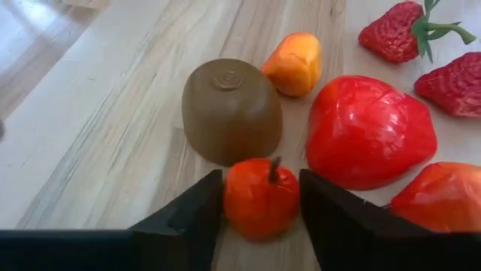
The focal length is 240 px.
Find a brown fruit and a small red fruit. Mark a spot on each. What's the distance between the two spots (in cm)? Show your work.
Brown fruit: pixel (232, 110), depth: about 9.8 cm
Small red fruit: pixel (260, 197), depth: about 8.9 cm
Gap in the image plane: about 3.5 cm
Depth gap = 9.8 - 8.9 = 0.9 cm
Total distance = sqrt(gap in the image plane^2 + depth gap^2) = sqrt(3.5^2 + 0.9^2) = 3.6 cm
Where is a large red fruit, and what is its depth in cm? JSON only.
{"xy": [368, 131], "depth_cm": 9.7}
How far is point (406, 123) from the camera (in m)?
0.100
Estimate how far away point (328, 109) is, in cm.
10.9
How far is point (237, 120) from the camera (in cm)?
9.8
